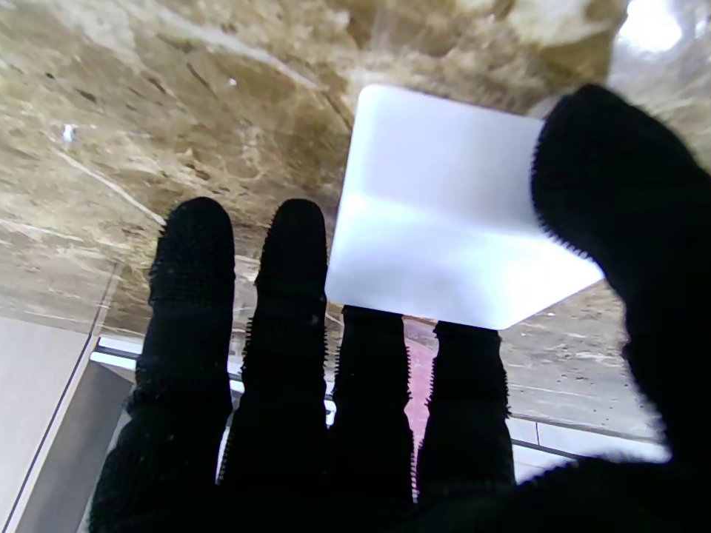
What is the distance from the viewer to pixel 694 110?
0.08 m

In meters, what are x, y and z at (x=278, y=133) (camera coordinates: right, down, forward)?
(-0.020, -0.034, 0.103)

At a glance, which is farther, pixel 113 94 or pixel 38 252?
pixel 38 252

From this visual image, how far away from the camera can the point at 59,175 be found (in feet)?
0.46

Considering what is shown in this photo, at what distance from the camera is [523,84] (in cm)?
7.9

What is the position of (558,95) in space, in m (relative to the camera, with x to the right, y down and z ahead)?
(0.041, -0.034, 0.080)

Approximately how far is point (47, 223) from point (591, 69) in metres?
0.21

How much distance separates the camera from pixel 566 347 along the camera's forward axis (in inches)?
9.15

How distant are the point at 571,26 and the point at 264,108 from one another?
65 millimetres

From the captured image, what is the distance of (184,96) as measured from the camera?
9.6cm

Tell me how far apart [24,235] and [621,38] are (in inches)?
9.59

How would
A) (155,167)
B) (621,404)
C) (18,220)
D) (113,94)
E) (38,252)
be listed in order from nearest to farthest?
(113,94)
(155,167)
(18,220)
(38,252)
(621,404)

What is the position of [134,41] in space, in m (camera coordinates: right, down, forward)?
(-0.046, -0.047, 0.084)

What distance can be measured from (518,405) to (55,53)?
498mm

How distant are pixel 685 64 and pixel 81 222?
0.20 metres

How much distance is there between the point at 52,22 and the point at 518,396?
0.44 metres

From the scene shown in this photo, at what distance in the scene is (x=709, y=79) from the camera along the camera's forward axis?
71mm

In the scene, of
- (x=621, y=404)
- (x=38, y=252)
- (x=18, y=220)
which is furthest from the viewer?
(x=621, y=404)

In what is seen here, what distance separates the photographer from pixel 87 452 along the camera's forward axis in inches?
19.59

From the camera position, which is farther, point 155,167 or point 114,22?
point 155,167

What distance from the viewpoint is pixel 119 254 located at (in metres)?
0.20

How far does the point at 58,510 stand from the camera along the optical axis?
0.47 metres

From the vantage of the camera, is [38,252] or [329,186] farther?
[38,252]
